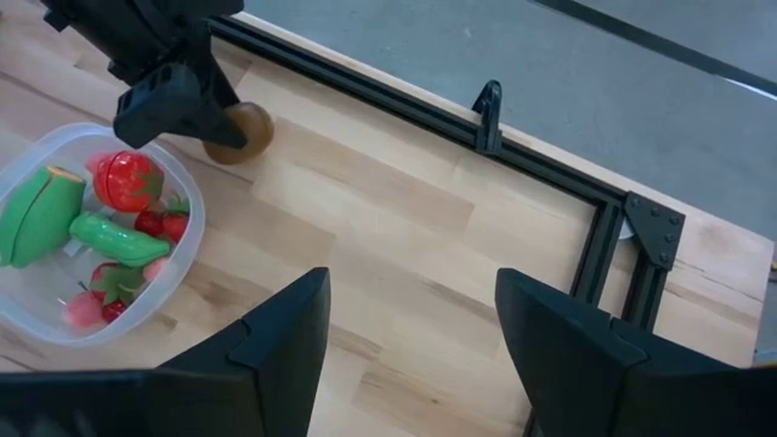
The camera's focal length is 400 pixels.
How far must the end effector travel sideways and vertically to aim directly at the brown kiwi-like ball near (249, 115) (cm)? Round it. 13 centimeters to the left; 2 centimeters up.
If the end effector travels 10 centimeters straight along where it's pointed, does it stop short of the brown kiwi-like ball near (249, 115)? Yes.
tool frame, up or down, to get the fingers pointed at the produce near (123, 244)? Down.
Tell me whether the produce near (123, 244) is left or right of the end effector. Left.
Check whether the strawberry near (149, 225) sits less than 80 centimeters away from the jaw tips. Yes.
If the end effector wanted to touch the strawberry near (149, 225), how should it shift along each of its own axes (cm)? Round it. 22 centimeters to the left; 7 centimeters down; 23 centimeters forward.
